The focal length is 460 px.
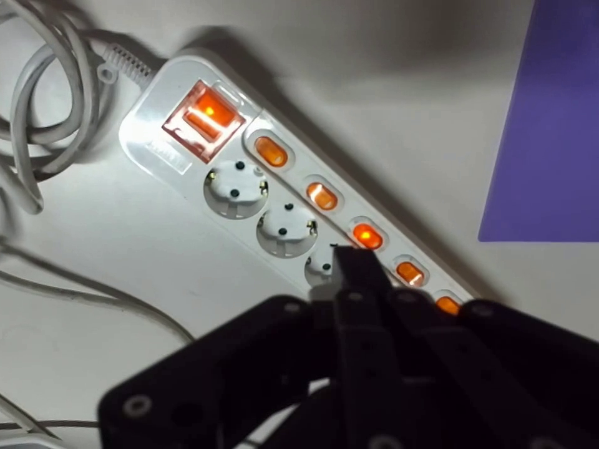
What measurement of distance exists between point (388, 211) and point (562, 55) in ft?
0.461

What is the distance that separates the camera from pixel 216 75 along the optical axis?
24.1cm

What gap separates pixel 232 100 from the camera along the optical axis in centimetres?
24.7

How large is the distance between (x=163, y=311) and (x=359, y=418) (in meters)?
0.310

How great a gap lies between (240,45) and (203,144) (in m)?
0.066

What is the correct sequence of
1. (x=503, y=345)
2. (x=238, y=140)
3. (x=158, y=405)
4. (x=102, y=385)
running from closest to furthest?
(x=158, y=405)
(x=503, y=345)
(x=238, y=140)
(x=102, y=385)

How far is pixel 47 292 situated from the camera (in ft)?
1.060

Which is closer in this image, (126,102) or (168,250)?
(126,102)

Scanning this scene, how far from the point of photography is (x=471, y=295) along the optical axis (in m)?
0.331

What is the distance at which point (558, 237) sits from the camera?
13.94 inches

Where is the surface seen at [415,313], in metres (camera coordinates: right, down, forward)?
(0.030, 0.023, 0.122)

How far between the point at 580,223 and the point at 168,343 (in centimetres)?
33.1

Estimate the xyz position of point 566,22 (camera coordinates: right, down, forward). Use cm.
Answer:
(15.8, -12.1, 28.3)

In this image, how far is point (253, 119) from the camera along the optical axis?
0.254 metres

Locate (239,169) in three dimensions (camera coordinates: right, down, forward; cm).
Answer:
(-3.8, -3.5, 28.5)

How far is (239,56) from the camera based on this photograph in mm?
274

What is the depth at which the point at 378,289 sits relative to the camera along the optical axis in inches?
5.39

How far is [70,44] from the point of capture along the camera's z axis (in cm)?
25.1

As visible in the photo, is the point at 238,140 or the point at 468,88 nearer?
the point at 238,140

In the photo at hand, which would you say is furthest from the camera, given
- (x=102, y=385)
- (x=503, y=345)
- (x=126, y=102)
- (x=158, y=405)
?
(x=102, y=385)

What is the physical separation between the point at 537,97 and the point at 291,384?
267 millimetres

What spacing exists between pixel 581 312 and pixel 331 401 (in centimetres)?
37.8

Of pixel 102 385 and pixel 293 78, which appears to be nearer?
pixel 293 78
